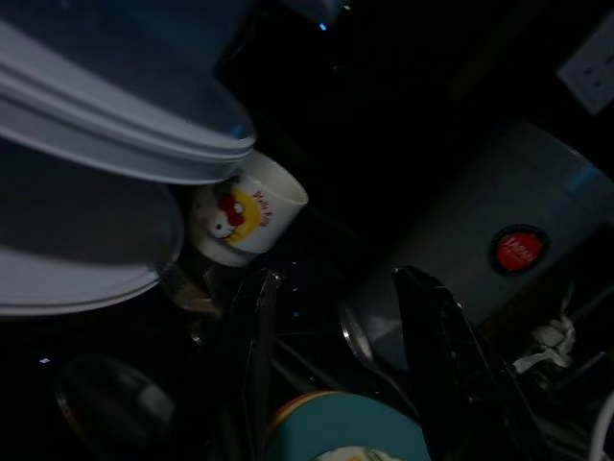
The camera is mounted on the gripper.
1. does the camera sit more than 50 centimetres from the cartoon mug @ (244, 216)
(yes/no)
No
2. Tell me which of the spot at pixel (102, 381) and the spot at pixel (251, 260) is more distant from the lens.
The spot at pixel (251, 260)
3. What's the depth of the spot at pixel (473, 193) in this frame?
34.0 centimetres
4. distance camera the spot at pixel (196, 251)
32.3 centimetres
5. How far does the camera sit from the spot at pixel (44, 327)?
19.2 centimetres
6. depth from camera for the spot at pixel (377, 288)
38.8 centimetres
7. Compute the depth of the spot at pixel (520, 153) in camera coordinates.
32.0 centimetres
